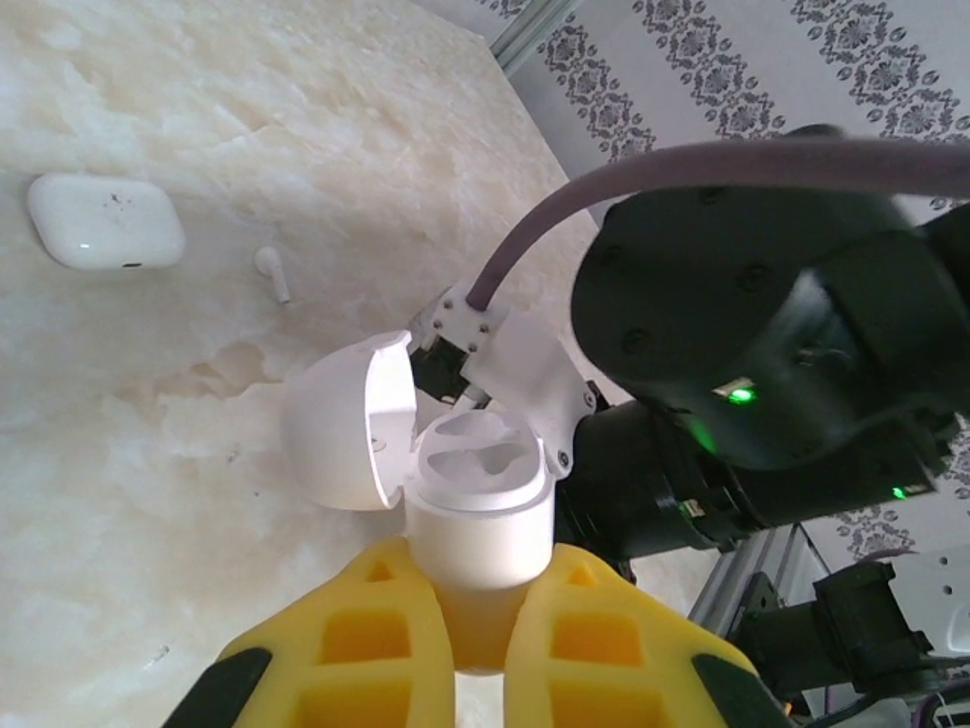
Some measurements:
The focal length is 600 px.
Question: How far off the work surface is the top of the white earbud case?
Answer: 2.2cm.

